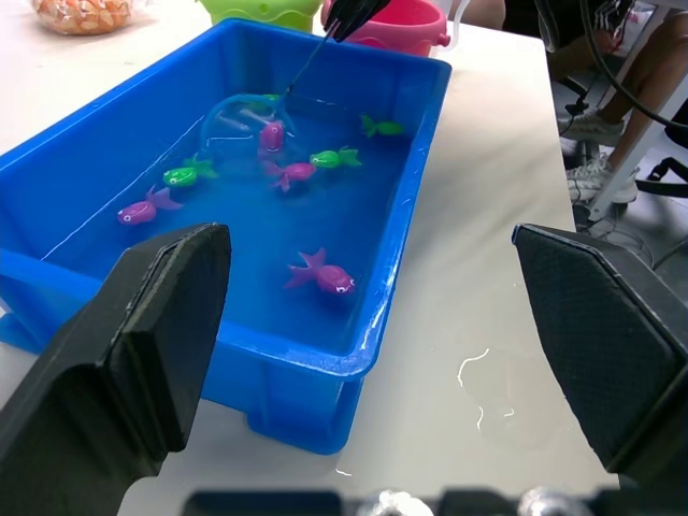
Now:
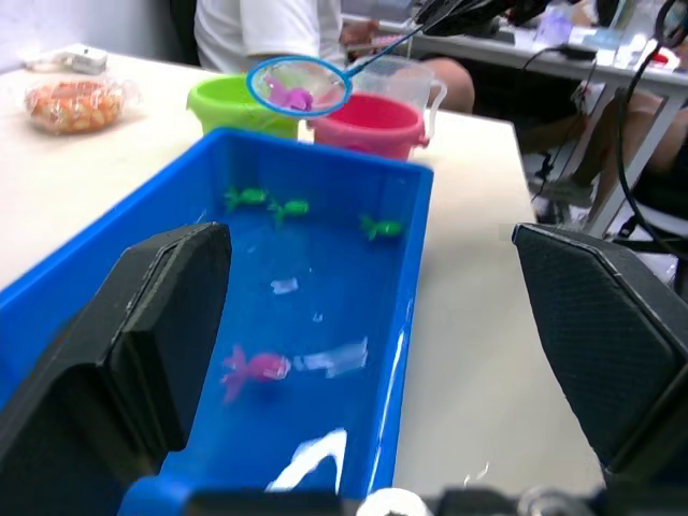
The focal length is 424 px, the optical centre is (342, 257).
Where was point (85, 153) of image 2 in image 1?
[94, 54]
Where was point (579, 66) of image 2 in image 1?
out of view
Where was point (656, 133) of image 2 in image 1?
out of view
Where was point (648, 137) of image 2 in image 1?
out of view
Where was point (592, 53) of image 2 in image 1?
out of view
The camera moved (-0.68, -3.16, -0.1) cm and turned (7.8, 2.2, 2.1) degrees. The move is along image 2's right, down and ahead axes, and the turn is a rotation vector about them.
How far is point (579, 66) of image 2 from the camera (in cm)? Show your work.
Match in image 1: out of view, so can't triangulate
Depth by eye ≈ 101.3 cm
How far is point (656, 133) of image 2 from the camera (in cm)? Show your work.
Match in image 1: out of view, so can't triangulate
Depth by eye ≈ 106.0 cm
